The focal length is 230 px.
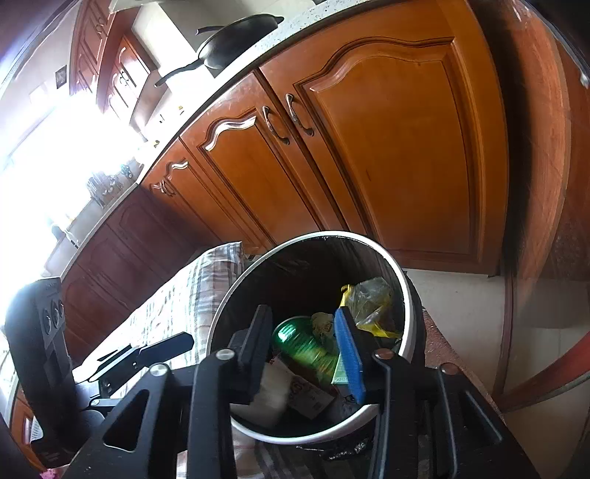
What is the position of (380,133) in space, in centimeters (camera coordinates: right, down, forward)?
(16.1, -23.8, 39.1)

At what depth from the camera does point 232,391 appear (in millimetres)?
68

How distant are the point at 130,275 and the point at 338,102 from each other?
1.596 metres

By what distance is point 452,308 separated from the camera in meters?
0.549

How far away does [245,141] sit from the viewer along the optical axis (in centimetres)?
56.9

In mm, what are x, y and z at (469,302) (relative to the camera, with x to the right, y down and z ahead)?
(501, 149, 527)

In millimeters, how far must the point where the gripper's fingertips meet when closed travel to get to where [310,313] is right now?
174

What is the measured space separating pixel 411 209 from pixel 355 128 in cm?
23.5

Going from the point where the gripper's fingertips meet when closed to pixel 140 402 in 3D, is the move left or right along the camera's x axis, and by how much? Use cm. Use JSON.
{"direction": "left", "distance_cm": 5.5}

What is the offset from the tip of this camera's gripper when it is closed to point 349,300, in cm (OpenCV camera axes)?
(4.1, 0.5, 6.3)

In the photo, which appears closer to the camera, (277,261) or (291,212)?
(277,261)

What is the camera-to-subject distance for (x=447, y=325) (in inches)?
20.82

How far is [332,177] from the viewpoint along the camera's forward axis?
54.6 cm

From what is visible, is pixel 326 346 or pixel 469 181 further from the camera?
pixel 469 181

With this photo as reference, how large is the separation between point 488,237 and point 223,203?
0.937m

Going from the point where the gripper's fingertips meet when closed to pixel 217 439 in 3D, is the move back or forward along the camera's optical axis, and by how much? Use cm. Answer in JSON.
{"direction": "back", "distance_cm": 8.8}

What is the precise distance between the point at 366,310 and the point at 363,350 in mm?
103

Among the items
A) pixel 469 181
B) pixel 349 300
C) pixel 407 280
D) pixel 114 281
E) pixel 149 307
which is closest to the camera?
pixel 407 280

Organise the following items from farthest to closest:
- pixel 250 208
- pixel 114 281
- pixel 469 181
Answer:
pixel 114 281, pixel 250 208, pixel 469 181

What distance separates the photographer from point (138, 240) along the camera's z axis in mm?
1290

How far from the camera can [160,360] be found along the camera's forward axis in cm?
15.7

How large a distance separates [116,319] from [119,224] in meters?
0.658

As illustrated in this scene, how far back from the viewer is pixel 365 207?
0.575 meters

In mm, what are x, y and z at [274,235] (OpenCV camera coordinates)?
(-104, -70, 914)

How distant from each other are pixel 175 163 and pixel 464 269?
114.9cm

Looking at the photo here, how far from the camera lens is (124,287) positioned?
47.99 inches

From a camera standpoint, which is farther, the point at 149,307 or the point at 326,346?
the point at 149,307
